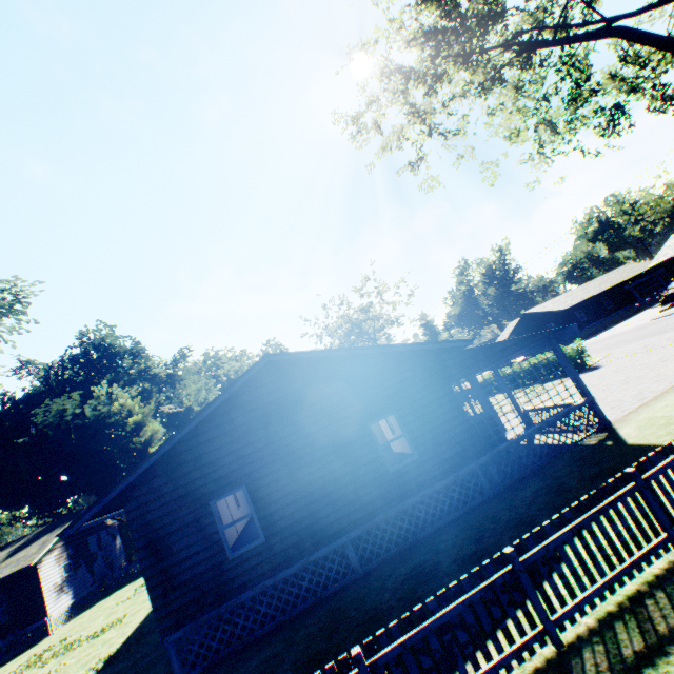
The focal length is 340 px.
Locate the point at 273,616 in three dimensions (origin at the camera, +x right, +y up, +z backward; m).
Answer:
(-1.78, -7.82, -9.42)

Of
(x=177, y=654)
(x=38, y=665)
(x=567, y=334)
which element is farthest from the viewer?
(x=38, y=665)

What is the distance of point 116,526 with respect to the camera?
103ft

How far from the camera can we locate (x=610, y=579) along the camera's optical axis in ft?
16.2

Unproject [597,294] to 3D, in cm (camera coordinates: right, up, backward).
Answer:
(3679, 602, -4756)

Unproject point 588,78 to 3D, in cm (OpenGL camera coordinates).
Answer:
(1045, 1076, -1402)

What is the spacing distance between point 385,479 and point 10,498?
40338mm

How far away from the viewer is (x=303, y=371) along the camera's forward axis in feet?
35.6

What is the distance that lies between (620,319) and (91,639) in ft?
186

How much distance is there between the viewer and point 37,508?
33.0 meters

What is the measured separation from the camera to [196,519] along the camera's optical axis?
929 cm

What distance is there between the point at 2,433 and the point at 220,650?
139ft

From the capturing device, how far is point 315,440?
10.2 m

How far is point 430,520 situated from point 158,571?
788 centimetres

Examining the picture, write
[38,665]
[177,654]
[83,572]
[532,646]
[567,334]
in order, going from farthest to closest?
[83,572] > [38,665] > [567,334] > [177,654] > [532,646]

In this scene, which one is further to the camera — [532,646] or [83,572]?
[83,572]

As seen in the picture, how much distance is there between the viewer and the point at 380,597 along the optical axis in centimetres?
782

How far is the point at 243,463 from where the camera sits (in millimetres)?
9836

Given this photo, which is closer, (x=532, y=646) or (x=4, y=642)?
(x=532, y=646)

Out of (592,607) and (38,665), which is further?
(38,665)

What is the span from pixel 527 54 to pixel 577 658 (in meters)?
20.4

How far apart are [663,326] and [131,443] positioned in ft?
147

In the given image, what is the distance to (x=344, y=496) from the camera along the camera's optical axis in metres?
9.87
